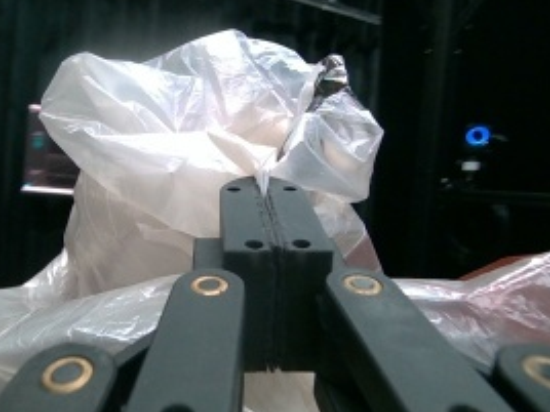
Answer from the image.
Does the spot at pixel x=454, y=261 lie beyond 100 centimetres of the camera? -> yes
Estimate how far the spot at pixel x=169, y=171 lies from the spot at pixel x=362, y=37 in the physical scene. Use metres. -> 2.699 metres
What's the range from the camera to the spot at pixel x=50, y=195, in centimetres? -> 166.0 centimetres
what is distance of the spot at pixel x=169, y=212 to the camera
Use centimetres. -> 13.5 centimetres
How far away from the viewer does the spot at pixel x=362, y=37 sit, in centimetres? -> 260.4 centimetres
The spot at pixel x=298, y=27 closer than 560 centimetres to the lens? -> yes
